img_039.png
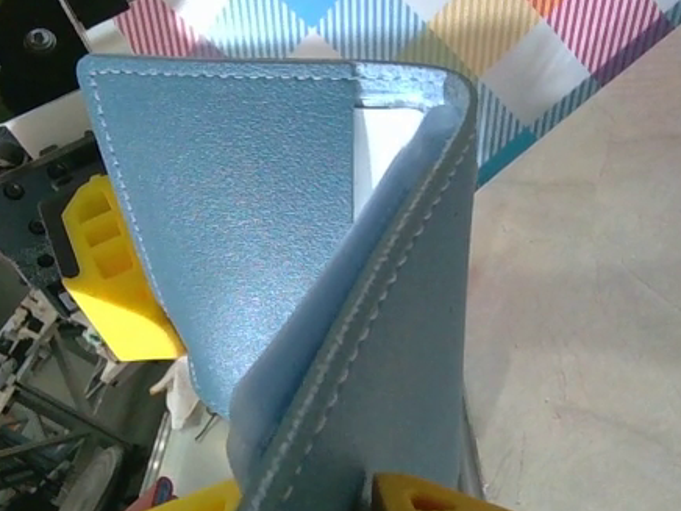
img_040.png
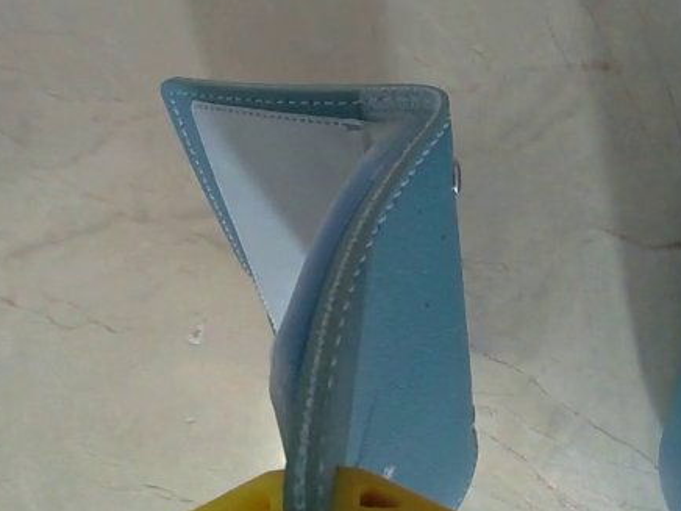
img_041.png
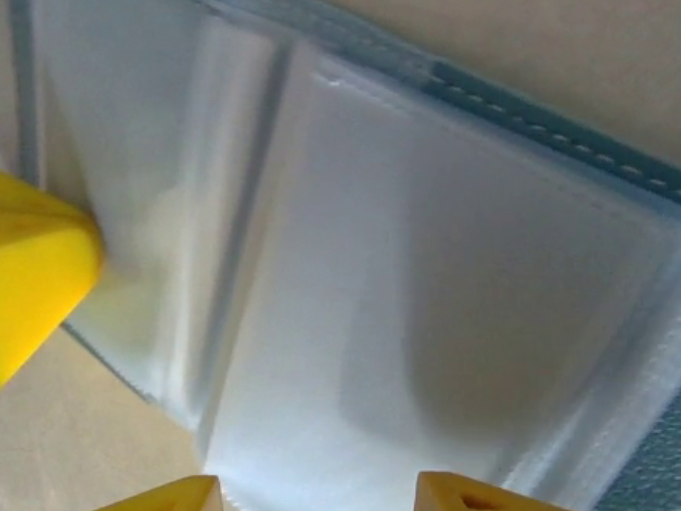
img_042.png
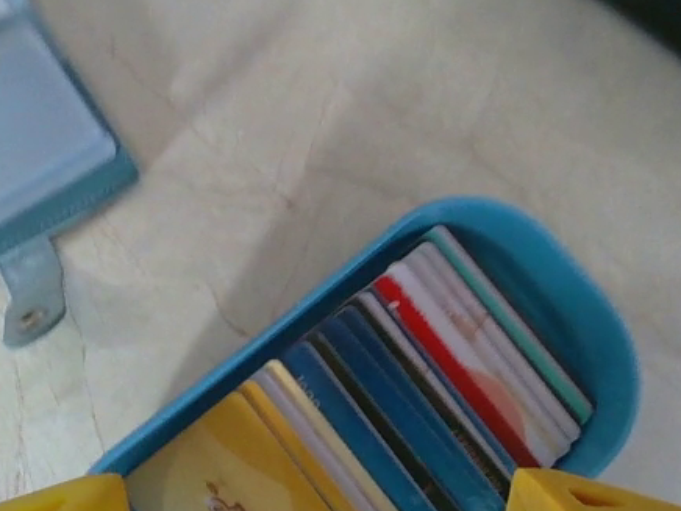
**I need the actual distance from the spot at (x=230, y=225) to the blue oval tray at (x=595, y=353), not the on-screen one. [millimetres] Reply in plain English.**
I'd say 141 millimeters.

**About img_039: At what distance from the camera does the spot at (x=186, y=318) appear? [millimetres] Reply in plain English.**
155 millimeters.

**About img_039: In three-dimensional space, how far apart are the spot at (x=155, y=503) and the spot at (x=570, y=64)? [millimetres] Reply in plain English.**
~702 millimeters

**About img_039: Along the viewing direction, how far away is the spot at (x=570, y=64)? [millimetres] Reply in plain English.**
700 millimeters, roughly.

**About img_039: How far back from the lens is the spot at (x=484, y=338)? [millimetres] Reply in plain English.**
Maybe 549 millimeters.

